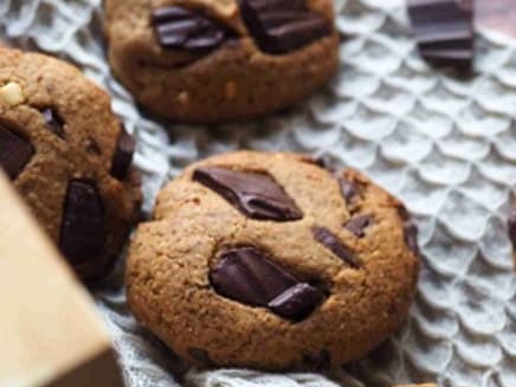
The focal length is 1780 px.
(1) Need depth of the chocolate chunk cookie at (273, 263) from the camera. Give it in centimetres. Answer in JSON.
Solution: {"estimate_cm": 42.4}
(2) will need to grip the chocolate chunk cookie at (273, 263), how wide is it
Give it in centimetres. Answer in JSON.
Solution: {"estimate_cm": 6.9}
